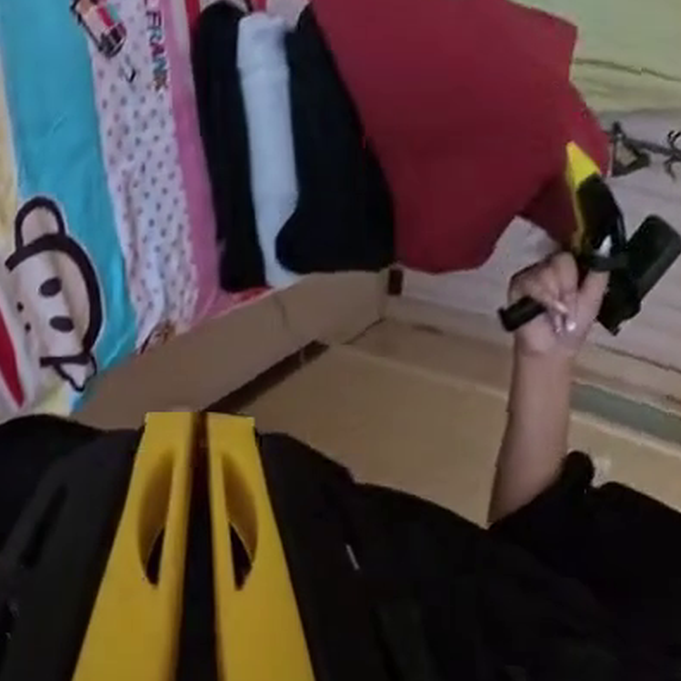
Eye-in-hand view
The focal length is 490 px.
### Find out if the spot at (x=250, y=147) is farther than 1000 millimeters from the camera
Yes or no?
no

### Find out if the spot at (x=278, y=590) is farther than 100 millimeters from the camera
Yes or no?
no

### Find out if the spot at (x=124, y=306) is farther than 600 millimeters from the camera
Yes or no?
no

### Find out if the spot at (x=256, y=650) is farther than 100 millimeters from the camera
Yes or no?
no

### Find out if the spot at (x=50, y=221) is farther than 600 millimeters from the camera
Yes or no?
no

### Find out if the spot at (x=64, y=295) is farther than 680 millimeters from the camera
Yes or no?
no

